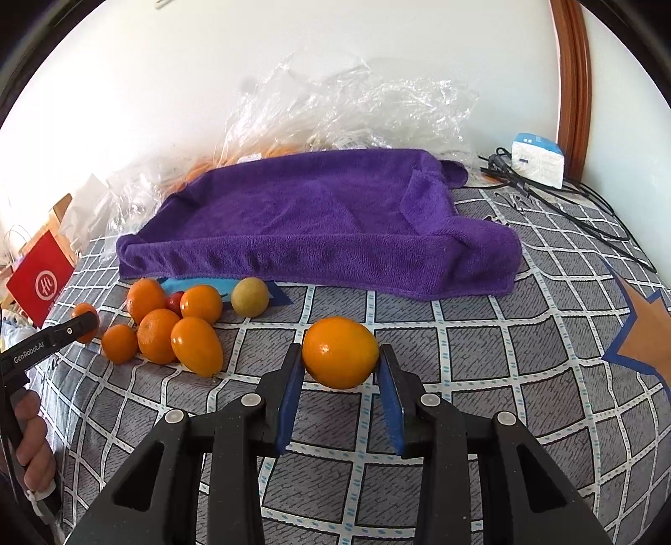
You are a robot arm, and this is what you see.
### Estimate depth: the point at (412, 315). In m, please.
about 0.156 m

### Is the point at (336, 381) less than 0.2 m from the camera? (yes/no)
yes

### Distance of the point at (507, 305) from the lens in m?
about 0.150 m

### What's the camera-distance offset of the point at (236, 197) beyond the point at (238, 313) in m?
about 0.153 m

